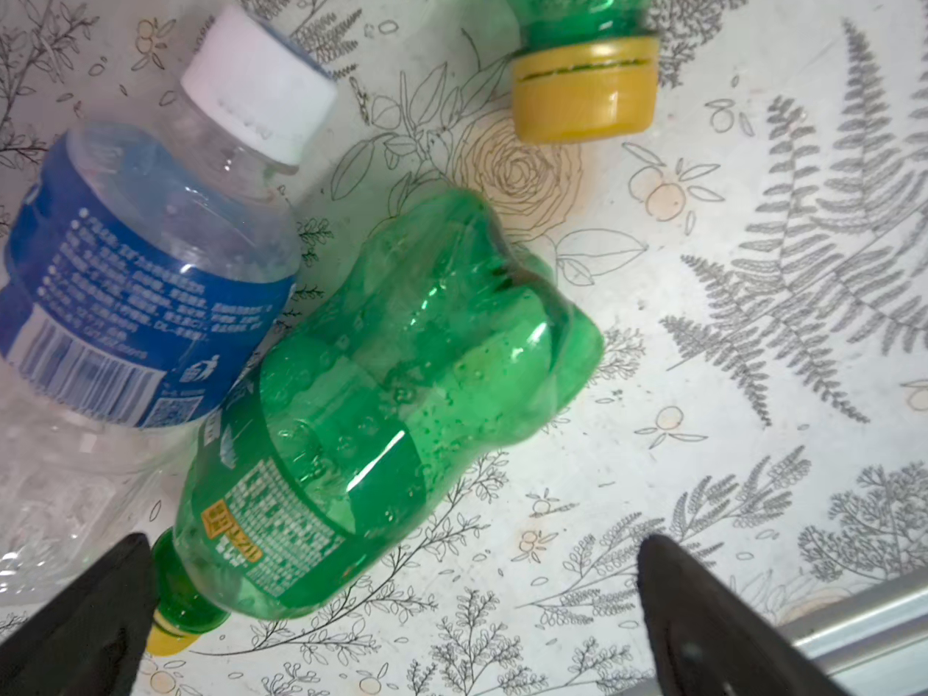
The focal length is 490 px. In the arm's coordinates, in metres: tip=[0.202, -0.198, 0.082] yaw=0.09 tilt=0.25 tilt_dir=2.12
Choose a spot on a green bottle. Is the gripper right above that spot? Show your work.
Green bottle: at (387, 381)
Where the gripper would land: (405, 500)
Error right in the picture: about -0.005 m
Error up in the picture: about 0.027 m
Picture right, in the arm's axes = (cos(yaw), sin(yaw)) = (cos(0.09), sin(0.09)) = (0.996, 0.090)
Picture up, in the arm's axes = (-sin(yaw), cos(yaw)) = (-0.090, 0.996)
Move = error right * picture right + error up * picture up = -0.005 * (0.996, 0.090) + 0.027 * (-0.090, 0.996) = (-0.007, 0.026) m
Target = tip + move = (0.202, -0.198) + (-0.007, 0.026) = (0.195, -0.172) m
Distance to move = sqrt((-0.007)^2 + 0.026^2) = 0.027 m
Lined up (within 0.02 m)? 0.027 >= 0.02, so no
